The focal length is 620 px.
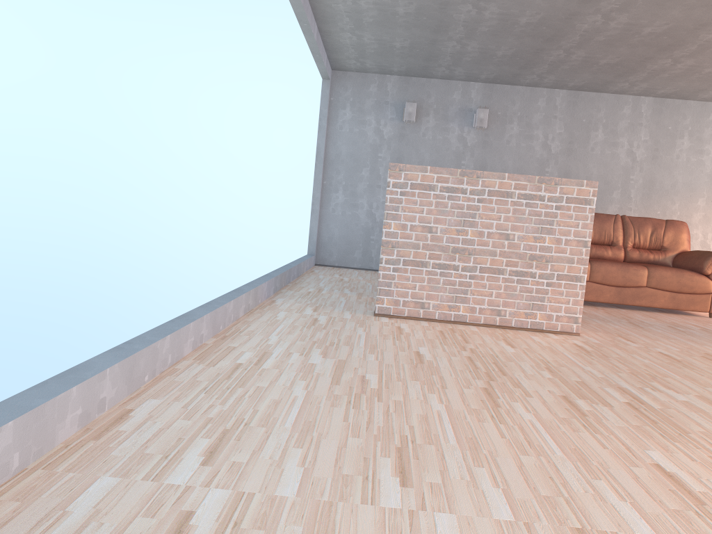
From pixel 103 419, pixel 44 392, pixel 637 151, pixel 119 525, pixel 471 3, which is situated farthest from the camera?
pixel 637 151

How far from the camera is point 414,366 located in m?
2.90

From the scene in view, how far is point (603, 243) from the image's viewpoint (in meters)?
6.75

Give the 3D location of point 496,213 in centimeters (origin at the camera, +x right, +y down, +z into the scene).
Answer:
(96, -36, 419)

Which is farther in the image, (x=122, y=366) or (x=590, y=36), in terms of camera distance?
(x=590, y=36)

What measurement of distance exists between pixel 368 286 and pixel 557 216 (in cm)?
236

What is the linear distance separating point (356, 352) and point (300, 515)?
1718mm

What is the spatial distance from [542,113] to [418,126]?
5.09ft

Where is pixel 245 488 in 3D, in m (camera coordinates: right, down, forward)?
(-0.27, 0.53, 1.48)

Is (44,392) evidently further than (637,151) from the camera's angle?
No

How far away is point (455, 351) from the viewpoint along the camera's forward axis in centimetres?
333

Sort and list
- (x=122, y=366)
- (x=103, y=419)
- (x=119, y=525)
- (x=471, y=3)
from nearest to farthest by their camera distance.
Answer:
(x=119, y=525), (x=103, y=419), (x=122, y=366), (x=471, y=3)

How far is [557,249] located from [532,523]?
3003 mm

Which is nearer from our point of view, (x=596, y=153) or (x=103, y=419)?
(x=103, y=419)

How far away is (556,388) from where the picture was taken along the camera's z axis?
2.73 m

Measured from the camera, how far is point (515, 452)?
189 centimetres

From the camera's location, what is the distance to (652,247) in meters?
6.75

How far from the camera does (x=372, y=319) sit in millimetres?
4125

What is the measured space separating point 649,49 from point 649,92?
1.81 metres

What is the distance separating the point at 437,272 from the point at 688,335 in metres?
2.11

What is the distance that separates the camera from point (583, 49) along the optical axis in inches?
234

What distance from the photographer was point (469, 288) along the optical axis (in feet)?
13.9

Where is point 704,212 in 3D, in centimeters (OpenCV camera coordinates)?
(434, -68, 769)
